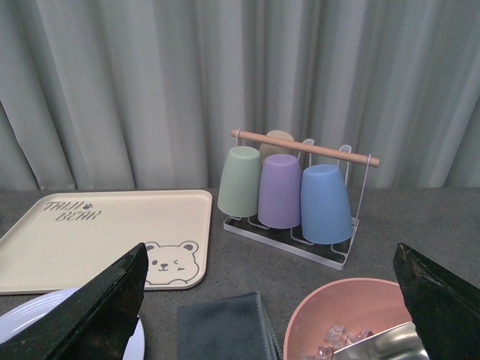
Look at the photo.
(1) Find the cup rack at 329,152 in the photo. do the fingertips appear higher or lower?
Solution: lower
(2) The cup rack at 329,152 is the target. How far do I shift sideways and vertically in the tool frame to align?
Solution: 13.1 cm right; 12.3 cm down
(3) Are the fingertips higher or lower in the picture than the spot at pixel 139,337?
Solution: higher
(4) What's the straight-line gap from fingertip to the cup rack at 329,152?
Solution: 39.9 cm
